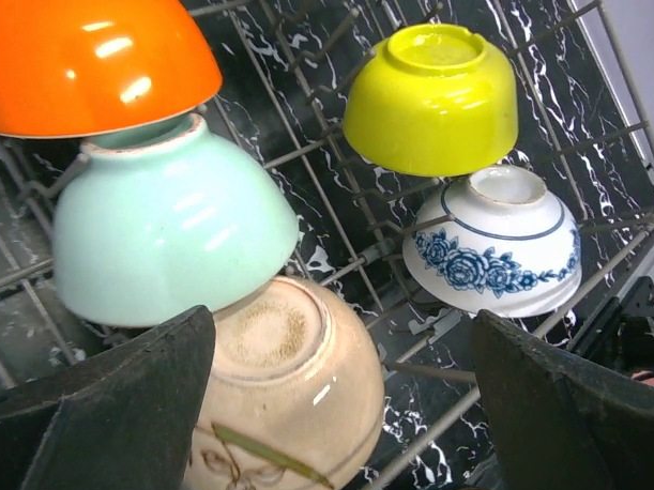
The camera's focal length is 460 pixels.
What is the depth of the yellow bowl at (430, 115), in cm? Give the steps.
Physical size: about 9.7 cm
Edge pixels: (349, 100), (516, 100)
Size in the image = 516 - 349 = 167 px
Depth = focal length * physical size / size in the image = 460 * 9.7 / 167 = 26.7 cm
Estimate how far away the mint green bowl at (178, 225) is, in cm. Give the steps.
Physical size: about 10.3 cm
Edge pixels: (53, 248), (281, 192)
Size in the image = sqrt((281 - 53)^2 + (248 - 192)^2) = 235 px
Depth = focal length * physical size / size in the image = 460 * 10.3 / 235 = 20.2 cm
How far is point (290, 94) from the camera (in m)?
0.367
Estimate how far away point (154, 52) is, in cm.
19.7
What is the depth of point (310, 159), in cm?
36.8
